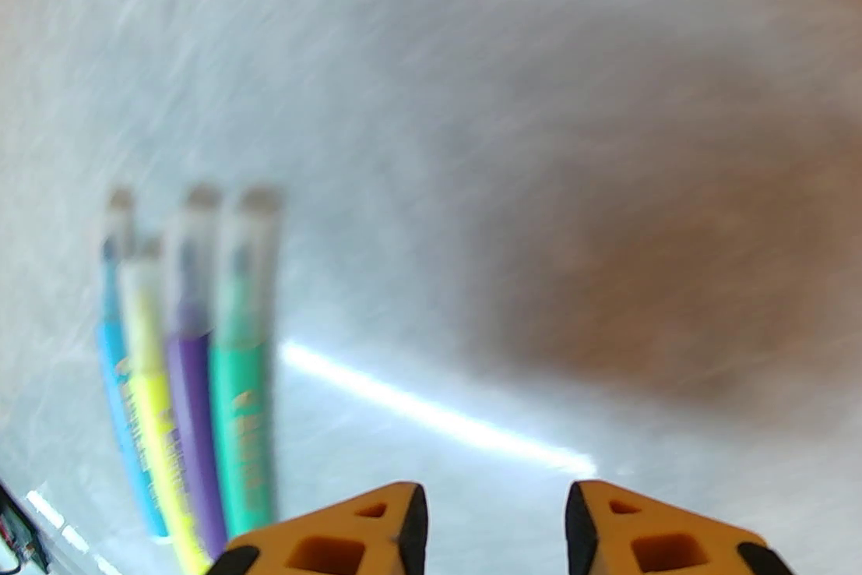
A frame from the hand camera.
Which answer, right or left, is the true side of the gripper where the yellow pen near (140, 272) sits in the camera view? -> left
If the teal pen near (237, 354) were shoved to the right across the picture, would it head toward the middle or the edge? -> the middle
